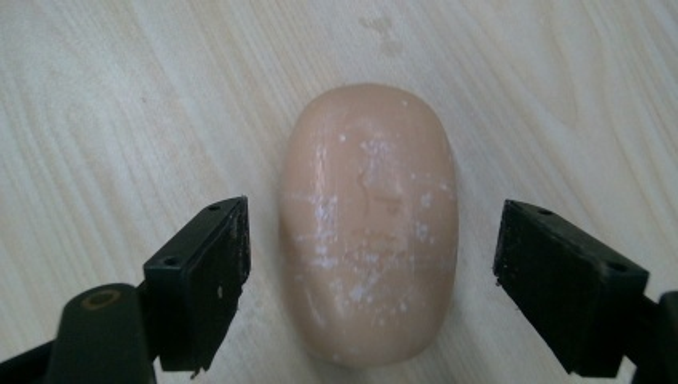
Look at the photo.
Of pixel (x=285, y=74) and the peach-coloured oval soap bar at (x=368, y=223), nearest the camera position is the peach-coloured oval soap bar at (x=368, y=223).
